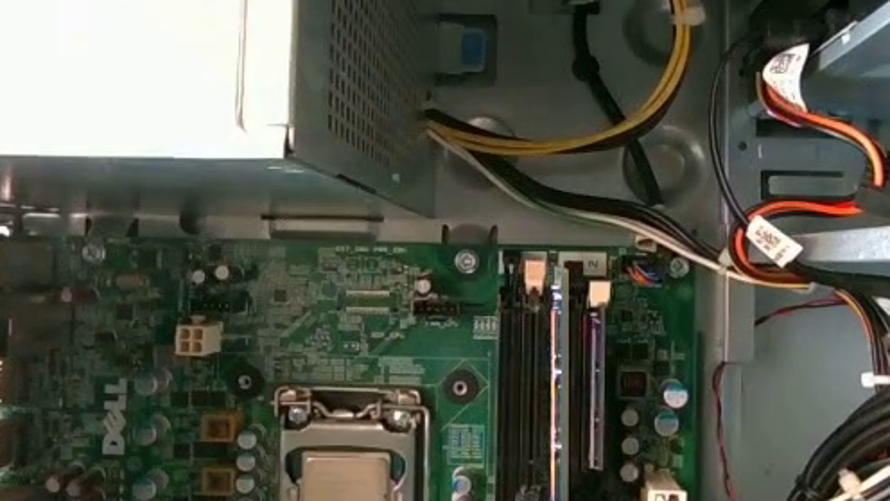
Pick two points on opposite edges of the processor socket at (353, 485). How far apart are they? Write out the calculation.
Actual size ~ 4.8 cm
Edge pixels: (280, 487), (423, 484)
Size in the image = sqrt((423 - 280)**2 + (487 - 484)**2) = 143 px
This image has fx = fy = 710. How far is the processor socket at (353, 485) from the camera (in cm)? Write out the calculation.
Distance = focal length * actual size / size in the image = 710 * 4.8 / 143 = 23.8 cm
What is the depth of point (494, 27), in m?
0.26
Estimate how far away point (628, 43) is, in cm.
25.8
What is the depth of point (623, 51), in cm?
25.8
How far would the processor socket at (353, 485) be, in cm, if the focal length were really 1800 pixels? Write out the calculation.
Distance = focal length * actual size / size in the image = 1800 * 4.8 / 143 = 60.4 cm
